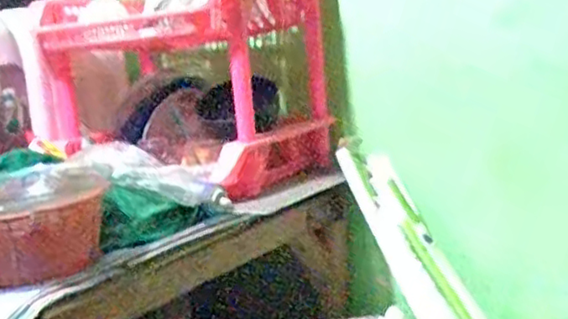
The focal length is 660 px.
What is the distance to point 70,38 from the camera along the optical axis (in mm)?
1163

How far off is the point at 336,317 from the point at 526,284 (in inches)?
12.80

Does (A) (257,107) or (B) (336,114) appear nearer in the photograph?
(A) (257,107)

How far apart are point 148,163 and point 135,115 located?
305 mm

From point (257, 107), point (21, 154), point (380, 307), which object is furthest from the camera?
point (380, 307)

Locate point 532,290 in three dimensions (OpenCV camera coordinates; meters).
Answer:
(0.405, 0.214, 1.087)

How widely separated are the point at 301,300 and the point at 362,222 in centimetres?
17.5

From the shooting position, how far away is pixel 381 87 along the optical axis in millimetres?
1165

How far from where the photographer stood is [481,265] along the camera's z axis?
110.9 cm

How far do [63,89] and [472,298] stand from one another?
80.8 cm

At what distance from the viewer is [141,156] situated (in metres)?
0.90

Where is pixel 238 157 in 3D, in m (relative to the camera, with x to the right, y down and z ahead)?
(-0.069, -0.003, 0.997)

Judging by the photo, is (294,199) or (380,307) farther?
(380,307)

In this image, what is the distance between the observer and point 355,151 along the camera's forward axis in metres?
1.13

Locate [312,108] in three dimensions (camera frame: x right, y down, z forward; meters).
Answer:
(0.051, -0.091, 1.186)

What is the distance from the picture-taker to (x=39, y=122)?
122.4 cm

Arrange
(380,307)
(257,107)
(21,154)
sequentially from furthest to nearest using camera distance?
(380,307) → (257,107) → (21,154)

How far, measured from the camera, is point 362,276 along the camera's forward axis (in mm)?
1197

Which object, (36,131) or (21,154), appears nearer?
(21,154)

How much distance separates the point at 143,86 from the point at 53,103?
17.4 cm

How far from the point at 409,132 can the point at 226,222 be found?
377mm

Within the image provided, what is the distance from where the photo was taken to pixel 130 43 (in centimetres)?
119.1

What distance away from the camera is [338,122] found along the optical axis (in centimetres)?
122.5
